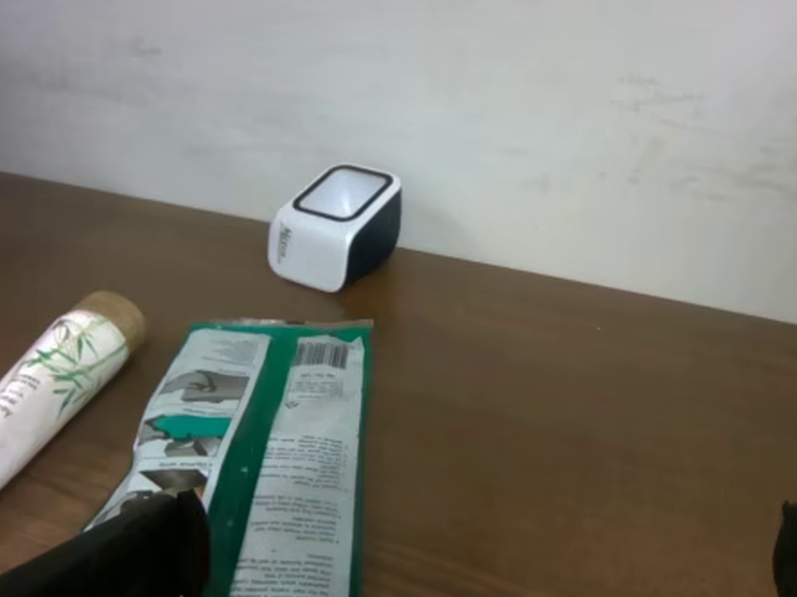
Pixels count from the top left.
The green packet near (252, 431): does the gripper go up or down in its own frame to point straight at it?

down

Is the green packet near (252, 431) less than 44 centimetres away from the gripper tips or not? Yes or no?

yes

